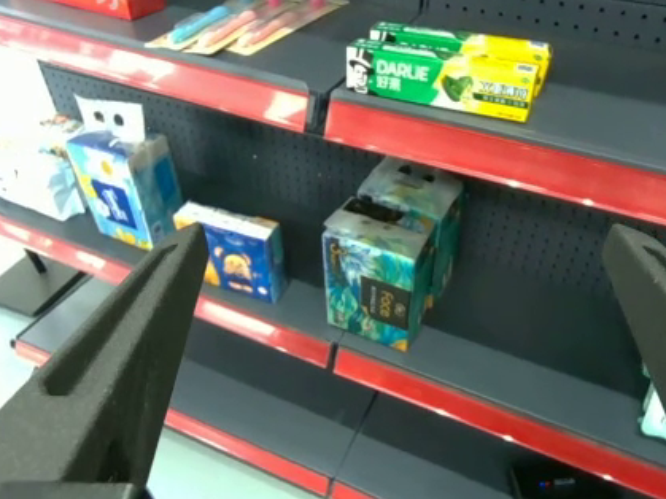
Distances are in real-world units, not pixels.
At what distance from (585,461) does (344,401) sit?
0.543 metres

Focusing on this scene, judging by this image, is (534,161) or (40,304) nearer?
(534,161)

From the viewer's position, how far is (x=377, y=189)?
2.454 feet

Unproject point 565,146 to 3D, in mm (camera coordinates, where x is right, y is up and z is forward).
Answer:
(202, 89, 438)

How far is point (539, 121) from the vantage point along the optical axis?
1.563ft

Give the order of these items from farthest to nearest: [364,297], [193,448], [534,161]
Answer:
[193,448] > [364,297] > [534,161]

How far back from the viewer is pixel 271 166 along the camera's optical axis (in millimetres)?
1001

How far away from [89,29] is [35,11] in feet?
0.340

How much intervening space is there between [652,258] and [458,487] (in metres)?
0.992

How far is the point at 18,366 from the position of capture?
4.298 feet

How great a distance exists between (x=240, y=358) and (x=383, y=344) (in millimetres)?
507

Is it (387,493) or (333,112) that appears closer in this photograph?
(333,112)

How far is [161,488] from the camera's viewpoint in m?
1.084

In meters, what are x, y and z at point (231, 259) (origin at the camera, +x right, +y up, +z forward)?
(-0.149, -0.017, 0.797)

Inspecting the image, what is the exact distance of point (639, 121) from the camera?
1.565 ft

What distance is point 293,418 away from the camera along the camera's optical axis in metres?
1.065

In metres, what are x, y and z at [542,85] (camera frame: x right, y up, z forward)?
(0.225, 0.175, 0.541)

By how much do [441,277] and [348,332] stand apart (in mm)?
172

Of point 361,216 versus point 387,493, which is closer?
point 361,216

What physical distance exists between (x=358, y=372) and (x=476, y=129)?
0.425 meters

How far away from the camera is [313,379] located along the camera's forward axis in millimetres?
1143

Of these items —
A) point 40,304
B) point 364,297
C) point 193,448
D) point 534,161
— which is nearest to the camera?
point 534,161

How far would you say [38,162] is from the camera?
0.939m
